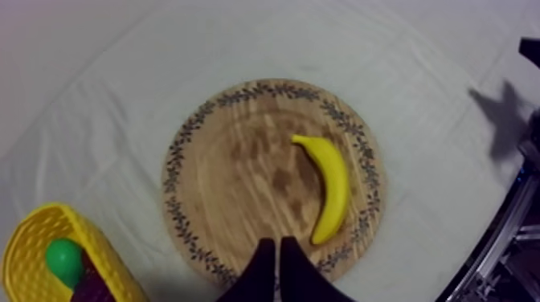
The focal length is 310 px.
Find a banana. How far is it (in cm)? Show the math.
Location: (329, 186)
Edge pixels: (316, 137), (334, 235)
Size in the image = sqrt((334 - 316)**2 + (235 - 137)**2) = 100 px
Physical size ~ 14.2 cm
Distance from the camera = focal length * physical size / size in the image = 310 * 14.2 / 100 = 44.0 cm
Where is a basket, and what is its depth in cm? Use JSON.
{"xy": [33, 242], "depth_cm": 37.2}
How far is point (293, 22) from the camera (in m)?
0.537
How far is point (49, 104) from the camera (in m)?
0.490
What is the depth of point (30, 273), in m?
0.357
